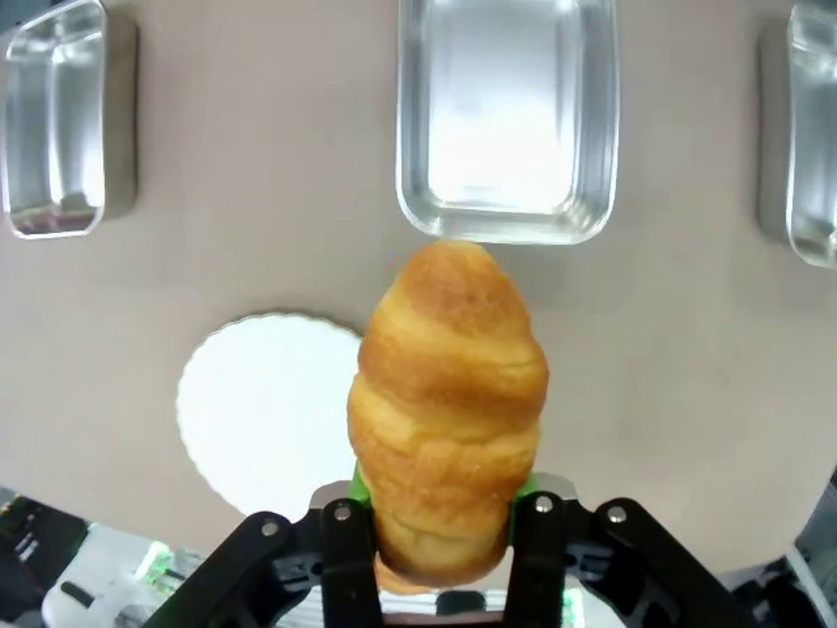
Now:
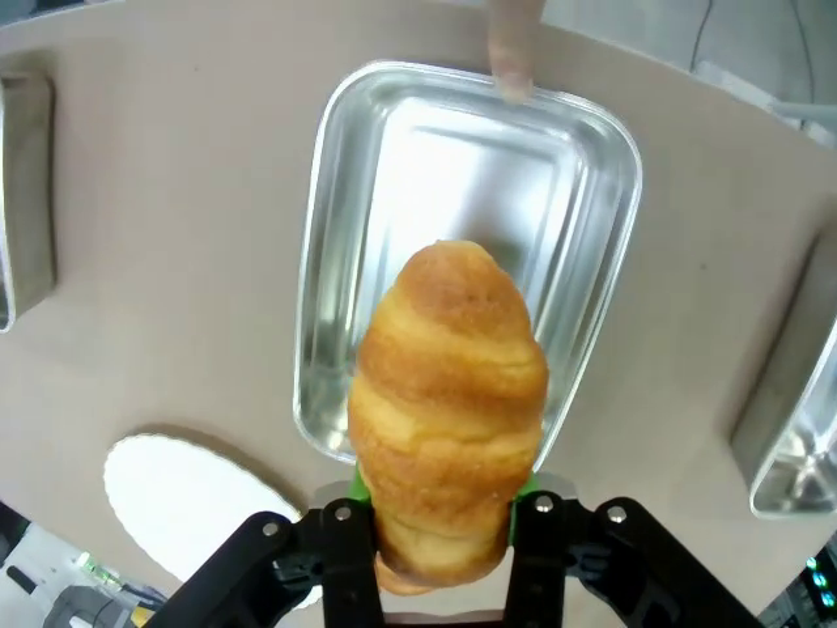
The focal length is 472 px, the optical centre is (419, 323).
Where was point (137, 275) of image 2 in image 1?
[225, 162]
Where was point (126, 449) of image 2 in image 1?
[207, 352]
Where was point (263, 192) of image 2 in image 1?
[340, 65]
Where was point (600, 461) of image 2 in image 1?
[654, 253]
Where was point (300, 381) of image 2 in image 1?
[399, 170]
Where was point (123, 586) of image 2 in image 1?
hidden
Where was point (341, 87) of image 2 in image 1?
out of view
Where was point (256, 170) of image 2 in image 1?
[333, 50]
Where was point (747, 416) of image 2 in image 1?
[759, 191]
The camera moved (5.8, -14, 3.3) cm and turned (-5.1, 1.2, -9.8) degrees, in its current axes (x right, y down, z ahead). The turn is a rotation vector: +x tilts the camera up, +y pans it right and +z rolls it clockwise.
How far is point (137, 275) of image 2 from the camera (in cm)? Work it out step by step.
Match in image 1: (225, 162)
Lens distortion: too large to triangulate
Estimated depth ≈ 27.0 cm
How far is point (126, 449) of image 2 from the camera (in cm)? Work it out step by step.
Match in image 1: (207, 352)
Lens distortion: too large to triangulate
Estimated depth ≈ 32.1 cm
